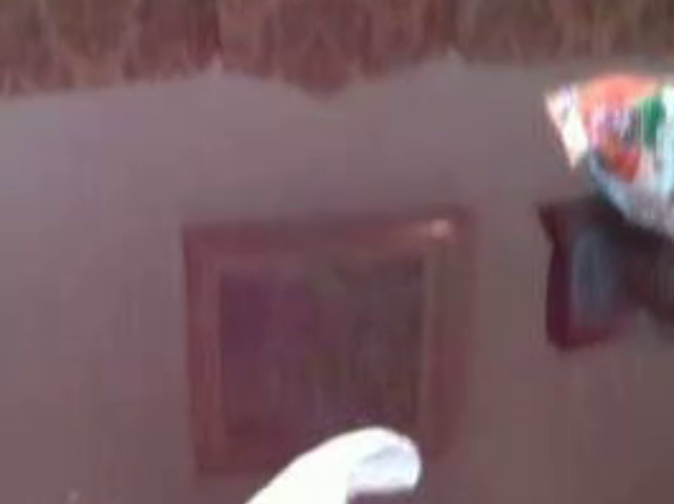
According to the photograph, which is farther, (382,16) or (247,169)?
(382,16)

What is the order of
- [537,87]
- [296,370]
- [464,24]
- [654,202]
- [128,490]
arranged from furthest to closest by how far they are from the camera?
1. [464,24]
2. [537,87]
3. [654,202]
4. [296,370]
5. [128,490]

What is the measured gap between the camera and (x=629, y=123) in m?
0.414

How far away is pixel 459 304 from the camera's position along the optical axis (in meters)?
0.375

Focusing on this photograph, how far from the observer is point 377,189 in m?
0.452

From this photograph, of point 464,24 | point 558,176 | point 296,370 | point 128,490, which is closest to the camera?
point 128,490

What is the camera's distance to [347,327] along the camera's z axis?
359 millimetres

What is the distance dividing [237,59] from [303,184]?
0.543 feet

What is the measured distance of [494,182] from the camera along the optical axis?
1.509 feet

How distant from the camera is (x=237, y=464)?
29.5cm

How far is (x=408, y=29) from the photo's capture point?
2.098 feet

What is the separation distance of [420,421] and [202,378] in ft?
0.287

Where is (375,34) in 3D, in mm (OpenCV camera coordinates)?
(26, -123, 633)

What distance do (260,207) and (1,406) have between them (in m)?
0.167

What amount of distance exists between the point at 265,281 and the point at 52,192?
142mm

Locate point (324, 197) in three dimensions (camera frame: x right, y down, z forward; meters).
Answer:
(-0.008, -0.022, 0.445)

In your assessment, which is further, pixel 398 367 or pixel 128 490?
pixel 398 367

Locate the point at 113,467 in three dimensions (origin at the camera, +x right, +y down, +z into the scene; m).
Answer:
(-0.081, 0.058, 0.291)

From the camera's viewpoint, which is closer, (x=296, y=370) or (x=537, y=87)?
(x=296, y=370)

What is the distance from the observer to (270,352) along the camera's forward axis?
0.346 m

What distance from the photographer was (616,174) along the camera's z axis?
16.23 inches

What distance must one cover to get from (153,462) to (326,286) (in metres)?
0.116
